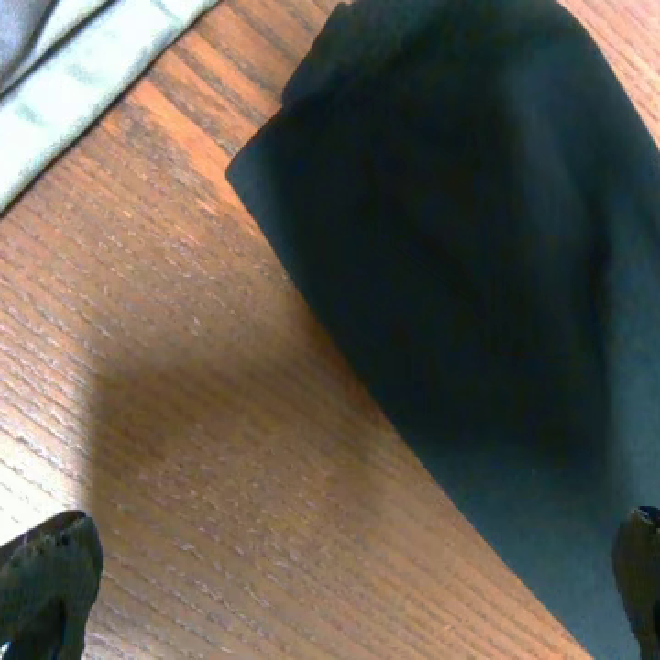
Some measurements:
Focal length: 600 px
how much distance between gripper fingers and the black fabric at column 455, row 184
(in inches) 4.5
